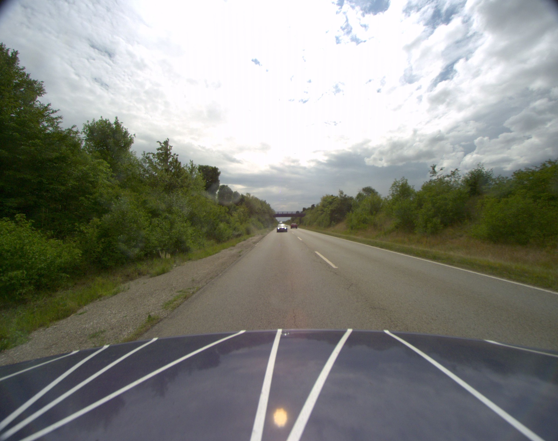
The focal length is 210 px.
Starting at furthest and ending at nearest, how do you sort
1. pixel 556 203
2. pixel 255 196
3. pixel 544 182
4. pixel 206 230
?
1. pixel 255 196
2. pixel 206 230
3. pixel 544 182
4. pixel 556 203

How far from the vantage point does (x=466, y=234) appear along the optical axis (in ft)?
38.0

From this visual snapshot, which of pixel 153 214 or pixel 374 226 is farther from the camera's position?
pixel 374 226

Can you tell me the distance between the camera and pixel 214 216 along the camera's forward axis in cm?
1874

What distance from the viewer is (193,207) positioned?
1449 cm

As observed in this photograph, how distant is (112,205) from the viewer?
7.85m

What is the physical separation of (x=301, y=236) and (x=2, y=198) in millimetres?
20680

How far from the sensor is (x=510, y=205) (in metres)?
10.2

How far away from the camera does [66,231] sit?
7.22 metres

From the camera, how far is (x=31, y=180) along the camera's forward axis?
22.0 feet

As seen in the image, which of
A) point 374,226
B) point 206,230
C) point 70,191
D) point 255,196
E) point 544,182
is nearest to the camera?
point 70,191

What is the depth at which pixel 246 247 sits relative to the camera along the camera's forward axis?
1523cm

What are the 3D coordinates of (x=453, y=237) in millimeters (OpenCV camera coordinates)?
(10269, 992, 12114)

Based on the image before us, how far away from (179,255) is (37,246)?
6443mm

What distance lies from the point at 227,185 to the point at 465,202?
34.5m

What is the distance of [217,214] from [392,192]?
733 inches

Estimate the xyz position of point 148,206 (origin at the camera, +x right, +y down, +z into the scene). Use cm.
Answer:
(-595, -63, 946)

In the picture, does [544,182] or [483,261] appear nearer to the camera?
[483,261]

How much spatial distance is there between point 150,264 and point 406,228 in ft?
58.8

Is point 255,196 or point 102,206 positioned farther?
point 255,196

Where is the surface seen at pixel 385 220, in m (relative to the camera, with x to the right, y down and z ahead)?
(11.73, 0.05, 22.82)

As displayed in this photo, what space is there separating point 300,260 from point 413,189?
20.7 metres

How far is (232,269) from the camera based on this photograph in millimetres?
7770
